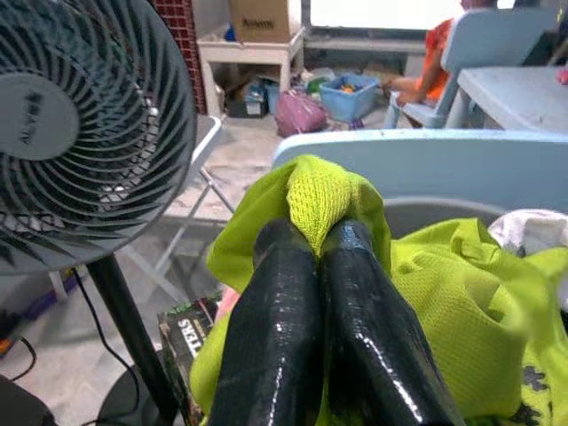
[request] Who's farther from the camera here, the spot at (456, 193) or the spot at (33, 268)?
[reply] the spot at (456, 193)
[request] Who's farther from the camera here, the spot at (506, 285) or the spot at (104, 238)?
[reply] the spot at (104, 238)
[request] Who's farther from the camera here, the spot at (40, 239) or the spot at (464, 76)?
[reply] the spot at (464, 76)
